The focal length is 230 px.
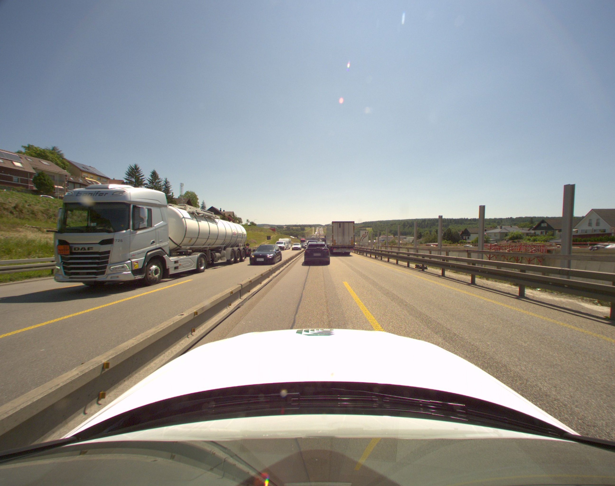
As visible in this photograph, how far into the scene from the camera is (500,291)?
7048mm

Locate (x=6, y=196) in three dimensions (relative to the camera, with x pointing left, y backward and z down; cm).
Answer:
(4433, -3336, -650)

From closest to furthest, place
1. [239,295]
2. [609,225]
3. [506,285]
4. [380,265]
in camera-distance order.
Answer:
[239,295] < [506,285] < [380,265] < [609,225]

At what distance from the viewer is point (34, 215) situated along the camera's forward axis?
34.2m

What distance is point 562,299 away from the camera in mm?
6010

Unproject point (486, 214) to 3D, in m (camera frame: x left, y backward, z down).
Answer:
(-11.14, -14.68, -1.70)

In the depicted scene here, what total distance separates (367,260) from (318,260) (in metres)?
5.98

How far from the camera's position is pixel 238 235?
18470mm

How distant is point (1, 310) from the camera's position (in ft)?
18.2

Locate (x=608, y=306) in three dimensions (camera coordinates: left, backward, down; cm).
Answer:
(-686, -533, 148)

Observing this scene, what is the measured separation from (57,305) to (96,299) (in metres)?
0.74

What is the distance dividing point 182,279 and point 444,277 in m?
11.4

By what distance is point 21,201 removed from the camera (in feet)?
113

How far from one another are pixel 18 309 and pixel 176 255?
15.3 ft

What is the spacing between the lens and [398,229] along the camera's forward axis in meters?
29.6

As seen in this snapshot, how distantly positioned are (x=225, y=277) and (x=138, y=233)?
3677 millimetres

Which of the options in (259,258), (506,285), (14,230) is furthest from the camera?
(14,230)

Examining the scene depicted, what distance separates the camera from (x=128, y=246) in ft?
26.5

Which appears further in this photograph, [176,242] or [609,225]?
[609,225]

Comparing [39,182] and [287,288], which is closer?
[287,288]

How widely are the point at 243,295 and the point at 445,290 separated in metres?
6.10

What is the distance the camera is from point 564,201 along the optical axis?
974cm

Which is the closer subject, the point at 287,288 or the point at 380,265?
the point at 287,288
